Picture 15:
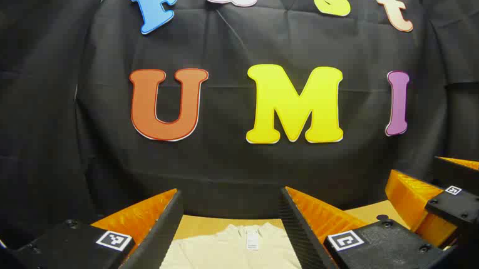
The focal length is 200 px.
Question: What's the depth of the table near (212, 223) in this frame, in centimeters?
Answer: 64.8

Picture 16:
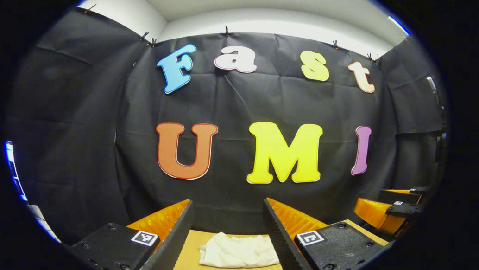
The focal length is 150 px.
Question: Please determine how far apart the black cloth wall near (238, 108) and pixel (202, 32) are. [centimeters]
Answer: 64.3

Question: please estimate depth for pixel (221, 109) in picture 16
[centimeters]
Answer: 59.8

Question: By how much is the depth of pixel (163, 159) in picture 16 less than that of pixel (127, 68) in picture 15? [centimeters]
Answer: 9.1

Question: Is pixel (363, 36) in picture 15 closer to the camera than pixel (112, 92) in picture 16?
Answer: Nope.

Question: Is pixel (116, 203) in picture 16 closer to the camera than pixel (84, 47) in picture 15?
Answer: Yep.

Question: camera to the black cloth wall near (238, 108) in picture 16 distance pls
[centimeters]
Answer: 59.3

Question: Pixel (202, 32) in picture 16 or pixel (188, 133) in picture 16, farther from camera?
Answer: pixel (202, 32) in picture 16

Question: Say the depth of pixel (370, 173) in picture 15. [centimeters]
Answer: 67.2

